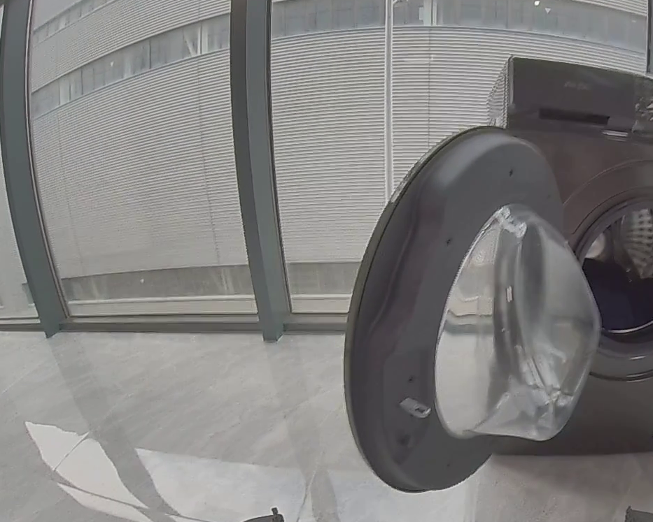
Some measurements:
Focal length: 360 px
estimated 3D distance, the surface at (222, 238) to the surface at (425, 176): 1421 mm
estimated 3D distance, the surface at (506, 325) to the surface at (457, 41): 1224 mm
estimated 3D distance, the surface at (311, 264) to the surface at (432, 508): 1072 mm
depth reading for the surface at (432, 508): 605 mm
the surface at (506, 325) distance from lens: 293 mm
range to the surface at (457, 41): 1148 mm
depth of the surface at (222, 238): 1610 mm
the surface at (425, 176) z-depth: 288 mm
